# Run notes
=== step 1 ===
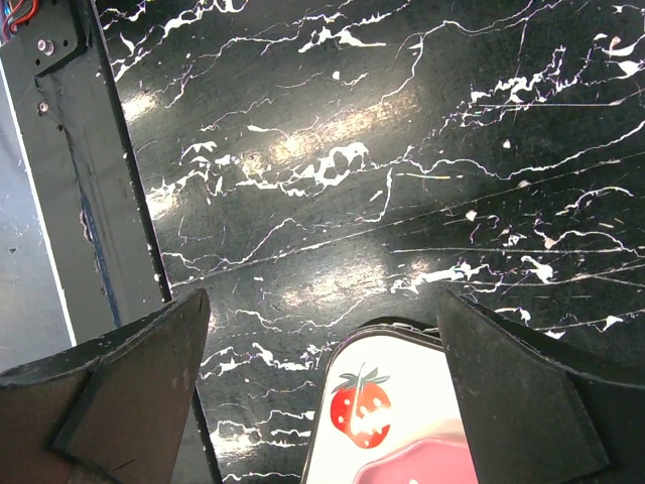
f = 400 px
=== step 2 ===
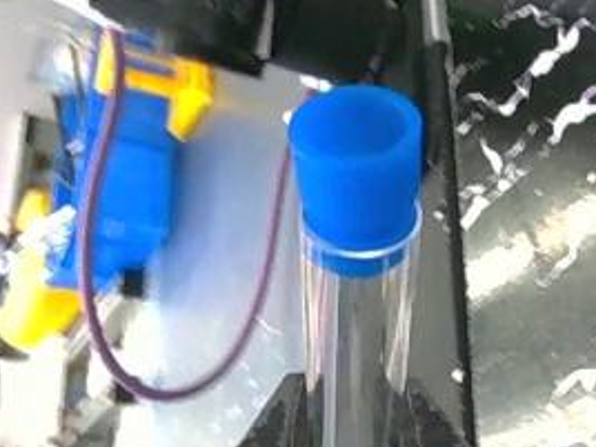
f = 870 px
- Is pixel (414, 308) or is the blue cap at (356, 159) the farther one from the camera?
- Pixel (414, 308).
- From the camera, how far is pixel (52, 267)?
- 91.2 centimetres.
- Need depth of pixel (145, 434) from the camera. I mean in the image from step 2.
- 78.5 centimetres.
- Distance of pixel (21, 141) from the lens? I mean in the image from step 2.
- 239.3 centimetres.
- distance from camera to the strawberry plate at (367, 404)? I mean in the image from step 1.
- 28.6 centimetres.
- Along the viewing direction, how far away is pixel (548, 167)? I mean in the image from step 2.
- 34.8 centimetres.
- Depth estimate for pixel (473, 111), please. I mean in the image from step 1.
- 25.2 centimetres.
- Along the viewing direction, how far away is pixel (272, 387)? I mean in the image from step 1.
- 31.9 centimetres.
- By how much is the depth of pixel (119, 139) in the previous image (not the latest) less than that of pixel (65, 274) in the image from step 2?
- 54.0 centimetres.
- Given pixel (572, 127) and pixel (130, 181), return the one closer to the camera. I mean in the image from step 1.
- Pixel (572, 127).
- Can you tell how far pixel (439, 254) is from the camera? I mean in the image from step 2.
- 40.6 centimetres.
